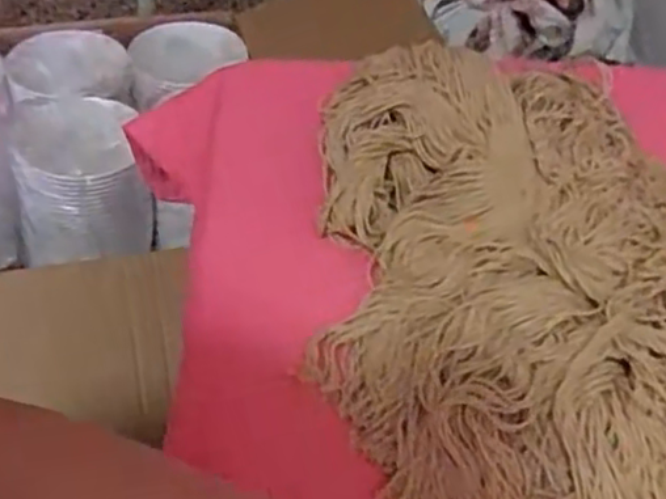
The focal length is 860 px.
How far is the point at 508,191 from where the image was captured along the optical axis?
46.9cm

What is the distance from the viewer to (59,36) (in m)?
1.10

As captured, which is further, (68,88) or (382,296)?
(68,88)

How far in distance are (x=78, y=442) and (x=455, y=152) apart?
10.38 inches

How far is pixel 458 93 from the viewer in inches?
19.77

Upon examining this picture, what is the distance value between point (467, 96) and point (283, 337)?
17.4 centimetres

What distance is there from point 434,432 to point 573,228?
0.425 ft

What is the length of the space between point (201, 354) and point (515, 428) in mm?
169

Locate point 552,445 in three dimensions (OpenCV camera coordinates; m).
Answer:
(0.100, 0.091, 0.407)

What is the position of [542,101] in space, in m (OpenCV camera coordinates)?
(0.120, -0.086, 0.512)

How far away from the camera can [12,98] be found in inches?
40.37

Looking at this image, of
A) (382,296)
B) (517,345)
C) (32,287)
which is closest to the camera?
(517,345)

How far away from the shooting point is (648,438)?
40.7 cm

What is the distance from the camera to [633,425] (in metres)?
0.41

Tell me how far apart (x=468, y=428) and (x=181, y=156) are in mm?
343

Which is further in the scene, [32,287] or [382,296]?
[32,287]

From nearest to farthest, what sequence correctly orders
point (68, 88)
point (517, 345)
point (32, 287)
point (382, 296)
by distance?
1. point (517, 345)
2. point (382, 296)
3. point (32, 287)
4. point (68, 88)

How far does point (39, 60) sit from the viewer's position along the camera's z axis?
1107 millimetres

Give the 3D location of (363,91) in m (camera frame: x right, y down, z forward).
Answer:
(0.018, -0.098, 0.534)

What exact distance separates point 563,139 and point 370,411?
7.47 inches

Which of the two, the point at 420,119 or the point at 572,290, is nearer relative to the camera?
the point at 572,290

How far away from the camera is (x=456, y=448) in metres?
0.40

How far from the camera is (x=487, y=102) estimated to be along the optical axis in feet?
1.62
